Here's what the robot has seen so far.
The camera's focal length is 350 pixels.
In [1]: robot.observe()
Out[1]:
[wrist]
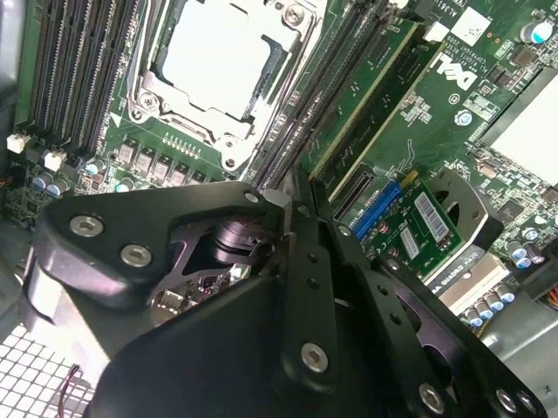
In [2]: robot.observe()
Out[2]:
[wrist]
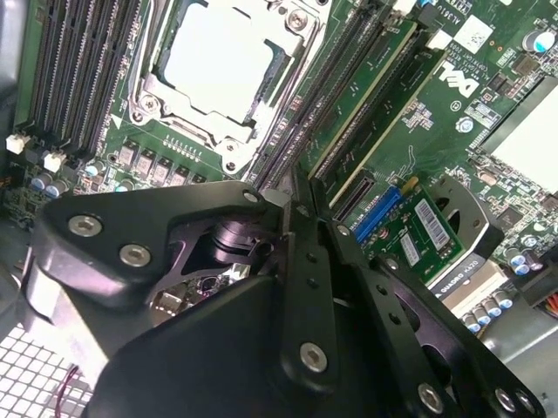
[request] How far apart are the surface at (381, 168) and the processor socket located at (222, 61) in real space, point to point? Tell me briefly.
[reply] Around 10cm.
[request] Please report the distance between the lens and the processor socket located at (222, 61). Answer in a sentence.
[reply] It's roughly 16cm from the lens.
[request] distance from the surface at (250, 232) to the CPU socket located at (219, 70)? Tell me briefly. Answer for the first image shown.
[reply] About 9cm, straight-line.
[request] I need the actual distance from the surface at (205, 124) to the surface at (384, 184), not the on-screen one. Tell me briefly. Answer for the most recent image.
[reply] About 10cm apart.
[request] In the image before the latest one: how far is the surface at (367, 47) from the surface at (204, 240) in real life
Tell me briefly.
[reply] roughly 12cm
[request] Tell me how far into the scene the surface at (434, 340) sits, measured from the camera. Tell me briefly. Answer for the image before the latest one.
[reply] Estimated at 10cm.
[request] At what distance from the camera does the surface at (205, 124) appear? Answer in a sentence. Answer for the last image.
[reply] That's 18cm.
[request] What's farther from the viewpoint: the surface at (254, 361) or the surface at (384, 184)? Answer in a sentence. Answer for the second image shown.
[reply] The surface at (384, 184) sits farther back.
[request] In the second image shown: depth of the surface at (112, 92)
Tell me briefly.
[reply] Somewhere near 18cm.
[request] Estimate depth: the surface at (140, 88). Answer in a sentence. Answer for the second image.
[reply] The camera is 17cm from the surface at (140, 88).
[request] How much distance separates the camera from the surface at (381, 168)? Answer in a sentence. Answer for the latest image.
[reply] I'd estimate 19cm.
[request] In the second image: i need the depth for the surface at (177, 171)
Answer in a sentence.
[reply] The surface at (177, 171) sits about 19cm away.
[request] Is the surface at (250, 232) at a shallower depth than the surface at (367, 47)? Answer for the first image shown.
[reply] yes
